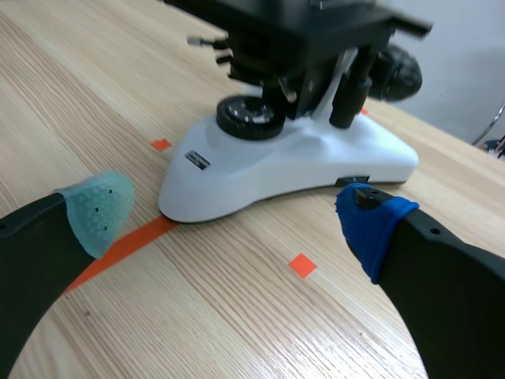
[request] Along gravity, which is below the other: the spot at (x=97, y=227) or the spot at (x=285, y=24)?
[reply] the spot at (x=97, y=227)
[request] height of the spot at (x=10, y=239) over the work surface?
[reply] 0.164 m
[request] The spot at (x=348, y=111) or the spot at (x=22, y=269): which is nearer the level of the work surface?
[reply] the spot at (x=348, y=111)
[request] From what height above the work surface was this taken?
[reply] 0.232 m
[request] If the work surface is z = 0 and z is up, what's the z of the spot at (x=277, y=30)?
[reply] 0.182 m
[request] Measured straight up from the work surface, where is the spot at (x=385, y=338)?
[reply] 0.000 m
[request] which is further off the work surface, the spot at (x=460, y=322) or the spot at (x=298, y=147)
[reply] the spot at (x=460, y=322)
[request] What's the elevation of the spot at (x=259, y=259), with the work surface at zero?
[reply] 0.000 m
